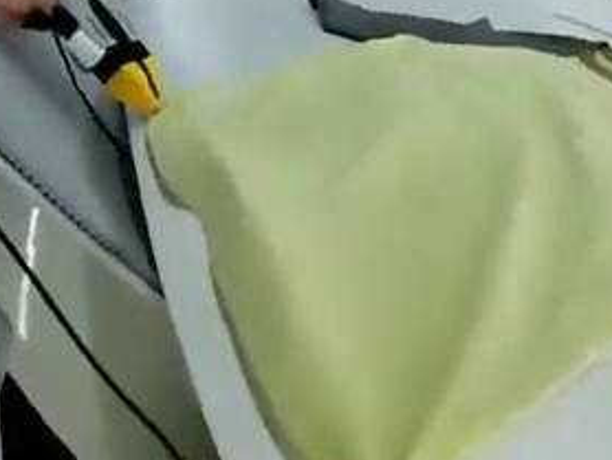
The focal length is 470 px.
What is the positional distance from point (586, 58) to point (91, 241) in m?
0.441

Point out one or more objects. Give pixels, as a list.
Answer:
- grey sleeve (403,29)

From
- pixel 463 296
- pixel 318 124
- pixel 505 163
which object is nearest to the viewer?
pixel 463 296

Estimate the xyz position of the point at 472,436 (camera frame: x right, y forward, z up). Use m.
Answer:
(0.047, 0.119, -0.060)

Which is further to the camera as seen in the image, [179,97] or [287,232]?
[179,97]

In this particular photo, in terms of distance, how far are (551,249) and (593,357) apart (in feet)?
0.181

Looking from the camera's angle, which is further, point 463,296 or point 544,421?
point 463,296

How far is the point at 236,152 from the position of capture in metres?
0.281

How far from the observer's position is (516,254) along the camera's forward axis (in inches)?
6.89

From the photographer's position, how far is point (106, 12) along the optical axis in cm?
34.9

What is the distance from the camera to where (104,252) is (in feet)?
0.698

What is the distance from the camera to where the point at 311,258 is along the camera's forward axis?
19.3 centimetres

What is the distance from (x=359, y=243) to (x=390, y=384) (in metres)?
0.072

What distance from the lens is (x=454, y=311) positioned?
158 mm

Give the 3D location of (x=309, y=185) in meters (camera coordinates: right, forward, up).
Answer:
(0.001, 0.239, 0.023)

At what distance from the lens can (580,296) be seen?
0.504 ft

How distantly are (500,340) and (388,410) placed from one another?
1.80 inches

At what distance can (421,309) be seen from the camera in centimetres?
16.2
